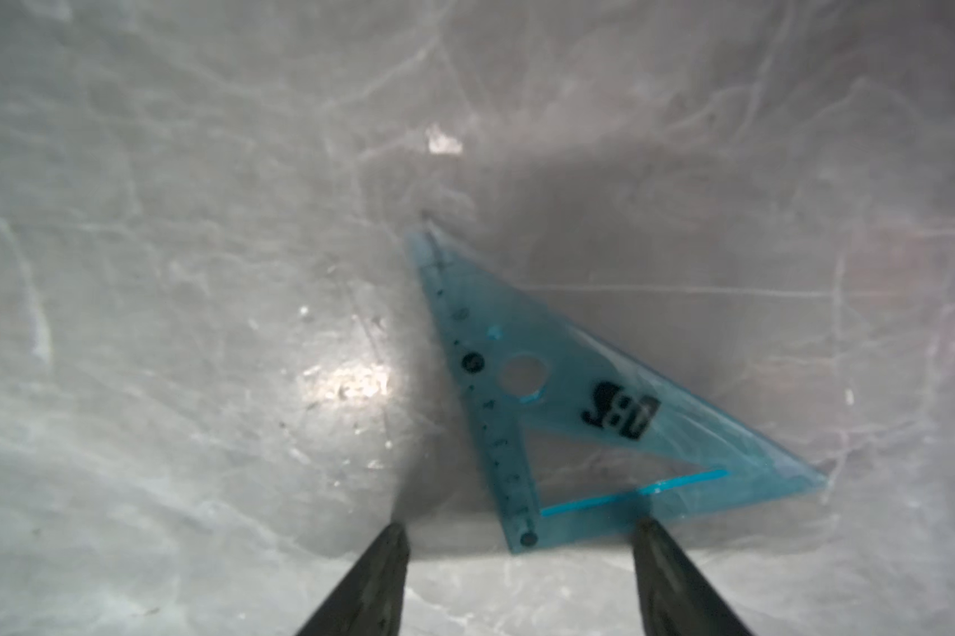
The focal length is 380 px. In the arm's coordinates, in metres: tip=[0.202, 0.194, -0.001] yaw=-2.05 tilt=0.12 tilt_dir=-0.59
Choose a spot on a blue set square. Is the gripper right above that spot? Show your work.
Blue set square: pixel (567, 419)
Where the gripper would land: (512, 540)
Error right in the image ≈ 0.011 m
Error up in the image ≈ 0.037 m
Image right, in the arm's axes = (cos(yaw), sin(yaw)) = (cos(-2.05), sin(-2.05)) = (-0.461, -0.887)
Image up, in the arm's axes = (-sin(yaw), cos(yaw)) = (0.887, -0.461)
Move = error right × image right + error up × image up = 0.011 × (-0.461, -0.887) + 0.037 × (0.887, -0.461) = (0.028, -0.027) m
Target = tip + move = (0.202, 0.194) + (0.028, -0.027) = (0.230, 0.167) m
Length of the move = √(0.028² + (-0.027)²) = 0.039 m
Lined up (within 0.02 m)? 0.039 ≥ 0.02, so no
